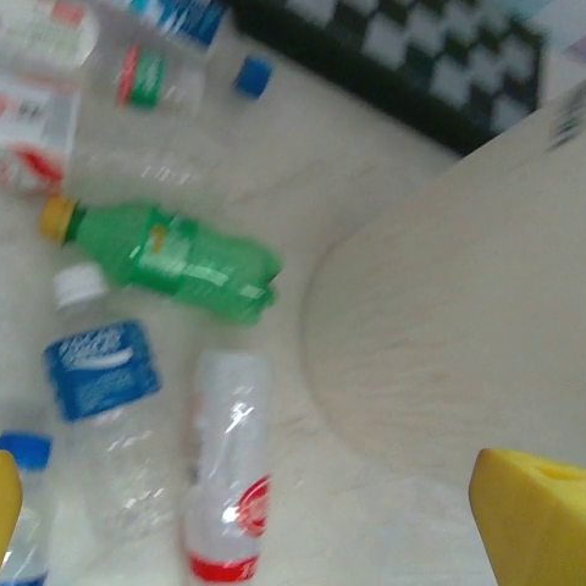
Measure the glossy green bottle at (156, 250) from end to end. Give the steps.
Actual size ≈ 15.9 cm
Edges: (41, 213), (274, 289)
Size in pixels = √((274 − 41)² + (289 − 213)²) = 245 px
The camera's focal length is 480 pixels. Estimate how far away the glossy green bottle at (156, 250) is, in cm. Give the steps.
Distance = focal length × actual size ÷ size in pixels = 480 × 15.9 ÷ 245 = 31.2 cm
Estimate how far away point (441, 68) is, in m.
0.46
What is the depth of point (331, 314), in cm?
35.1
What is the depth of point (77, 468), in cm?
31.1
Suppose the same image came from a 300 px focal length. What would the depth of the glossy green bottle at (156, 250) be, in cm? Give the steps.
Distance = focal length × actual size ÷ size in pixels = 300 × 15.9 ÷ 245 = 19.5 cm
